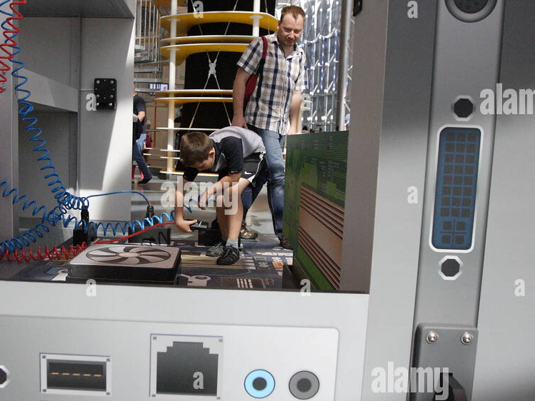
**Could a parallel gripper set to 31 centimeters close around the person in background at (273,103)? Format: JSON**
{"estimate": false}

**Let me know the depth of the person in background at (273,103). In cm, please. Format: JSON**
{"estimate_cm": 455}

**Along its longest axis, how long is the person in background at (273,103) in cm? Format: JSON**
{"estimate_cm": 162}

